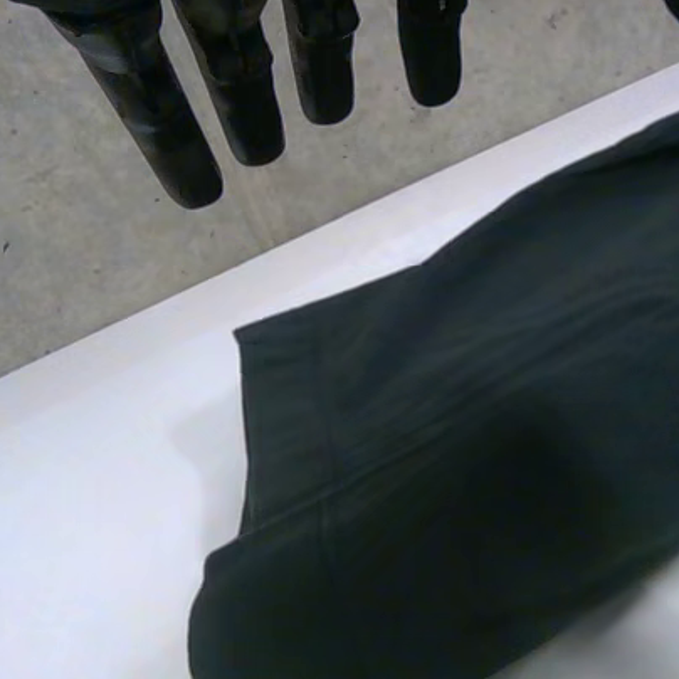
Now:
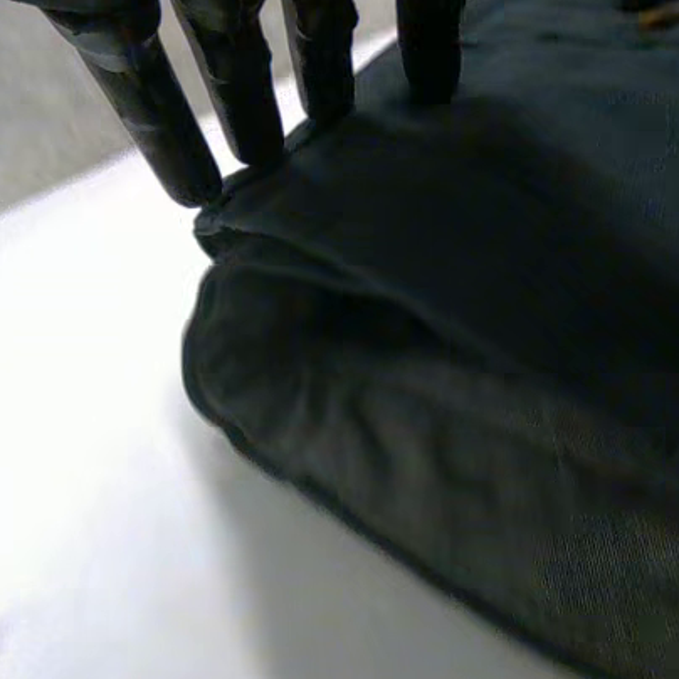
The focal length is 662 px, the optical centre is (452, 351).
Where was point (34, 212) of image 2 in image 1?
[182, 307]
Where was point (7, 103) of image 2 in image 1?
[167, 216]
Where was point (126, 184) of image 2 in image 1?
[259, 285]
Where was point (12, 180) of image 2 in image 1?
[163, 278]
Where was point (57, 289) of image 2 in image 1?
[208, 379]
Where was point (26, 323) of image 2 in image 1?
[184, 408]
